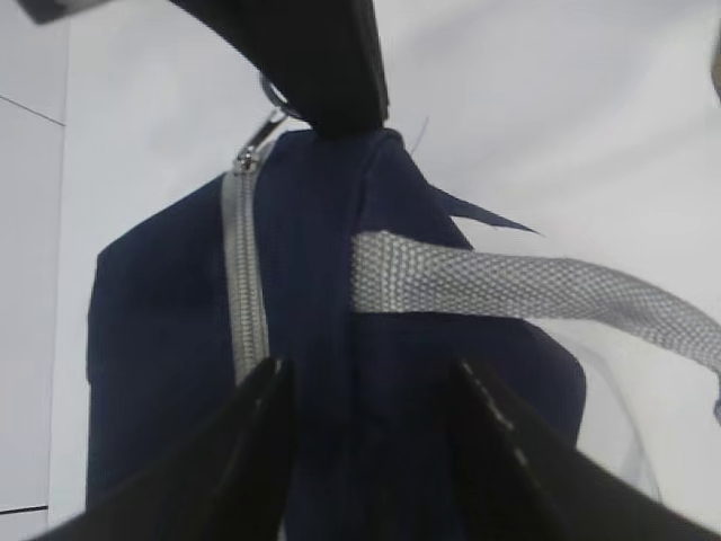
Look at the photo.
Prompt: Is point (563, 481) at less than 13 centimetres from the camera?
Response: Yes.

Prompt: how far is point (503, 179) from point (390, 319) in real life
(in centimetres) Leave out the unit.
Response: 17.4

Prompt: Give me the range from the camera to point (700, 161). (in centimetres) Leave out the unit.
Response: 22.6

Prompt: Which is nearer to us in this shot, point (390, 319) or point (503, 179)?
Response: point (390, 319)

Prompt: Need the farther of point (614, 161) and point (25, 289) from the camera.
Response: point (25, 289)

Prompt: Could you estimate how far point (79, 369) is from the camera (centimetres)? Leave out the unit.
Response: 39.2

